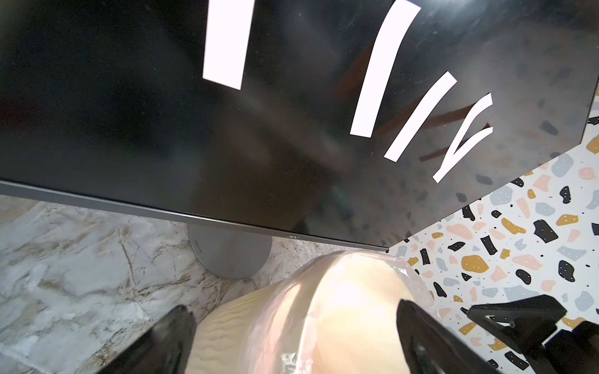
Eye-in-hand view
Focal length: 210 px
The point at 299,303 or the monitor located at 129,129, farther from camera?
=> The point at 299,303.
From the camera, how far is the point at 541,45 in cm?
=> 16.9 cm.
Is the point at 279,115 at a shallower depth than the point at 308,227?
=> Yes.
